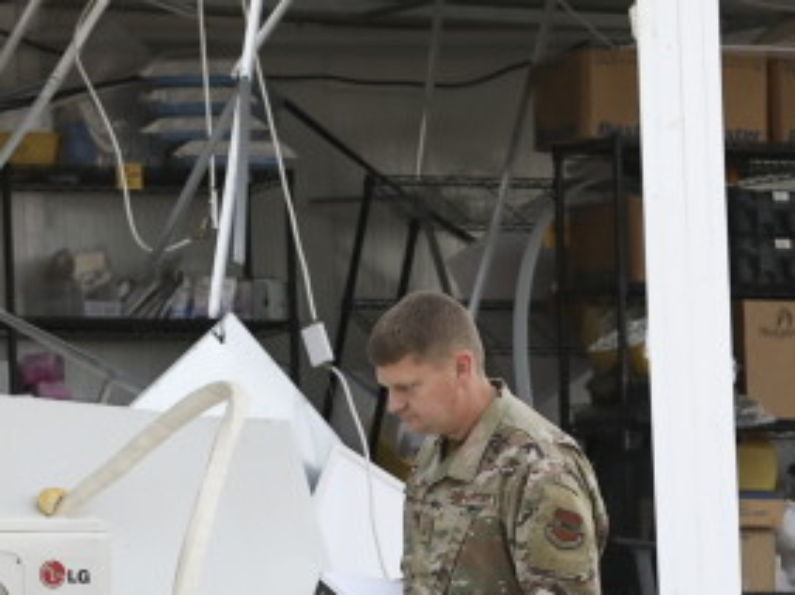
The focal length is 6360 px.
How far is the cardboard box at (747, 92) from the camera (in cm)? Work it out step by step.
Opposite edges: (745, 54), (745, 140)
Physical size ≈ 31.5 cm
Size in the image = 140 - 54 = 86 px
Distance = focal length × physical size / size in the image = 6360 × 31.5 / 86 = 2329.5 cm
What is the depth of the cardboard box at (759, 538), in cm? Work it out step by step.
Opposite edges: (762, 496), (762, 593)
Physical size ≈ 33.1 cm
Size in the image = 593 - 496 = 97 px
Distance = focal length × physical size / size in the image = 6360 × 33.1 / 97 = 2170.3 cm
